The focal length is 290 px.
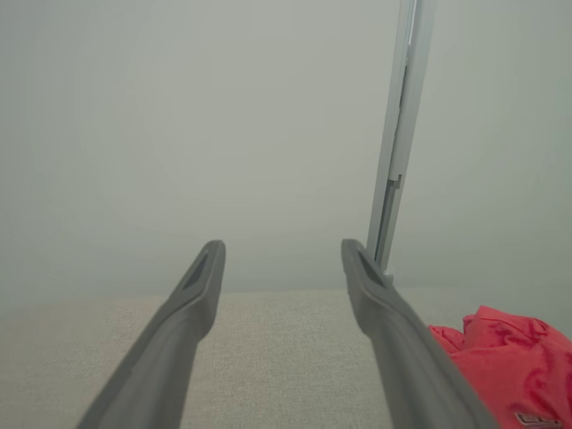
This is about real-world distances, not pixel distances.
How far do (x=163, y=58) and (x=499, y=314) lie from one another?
0.643m

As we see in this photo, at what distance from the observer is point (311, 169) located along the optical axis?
26.13 inches

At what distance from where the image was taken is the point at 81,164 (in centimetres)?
59.1

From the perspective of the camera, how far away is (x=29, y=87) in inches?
21.14

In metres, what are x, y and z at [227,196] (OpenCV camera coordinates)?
(-0.130, -0.038, 0.654)

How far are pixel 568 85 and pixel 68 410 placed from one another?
3.530 ft

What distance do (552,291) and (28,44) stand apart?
101.2 cm

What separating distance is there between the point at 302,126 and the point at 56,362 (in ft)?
1.822

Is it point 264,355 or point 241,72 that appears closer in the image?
point 264,355

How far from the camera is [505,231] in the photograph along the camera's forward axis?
779 mm

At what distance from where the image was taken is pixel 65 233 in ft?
2.053

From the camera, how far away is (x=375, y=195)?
0.707 m

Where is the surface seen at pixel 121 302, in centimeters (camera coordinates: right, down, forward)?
(-23.6, 12.7, 41.4)

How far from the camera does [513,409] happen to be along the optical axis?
0.182 meters

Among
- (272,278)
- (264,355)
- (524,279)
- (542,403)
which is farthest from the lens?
(524,279)

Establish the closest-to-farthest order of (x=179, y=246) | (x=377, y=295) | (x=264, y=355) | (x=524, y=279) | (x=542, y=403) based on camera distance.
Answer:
(x=377, y=295) < (x=542, y=403) < (x=264, y=355) < (x=179, y=246) < (x=524, y=279)

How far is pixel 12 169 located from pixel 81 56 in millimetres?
264

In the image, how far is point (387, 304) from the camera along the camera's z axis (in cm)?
7.5

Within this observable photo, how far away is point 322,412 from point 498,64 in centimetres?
78.2

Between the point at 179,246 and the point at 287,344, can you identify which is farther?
the point at 179,246

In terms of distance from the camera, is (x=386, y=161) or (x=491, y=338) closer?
(x=491, y=338)

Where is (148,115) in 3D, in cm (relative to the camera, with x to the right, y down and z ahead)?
(-27.0, -19.4, 58.4)

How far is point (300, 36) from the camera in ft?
1.911
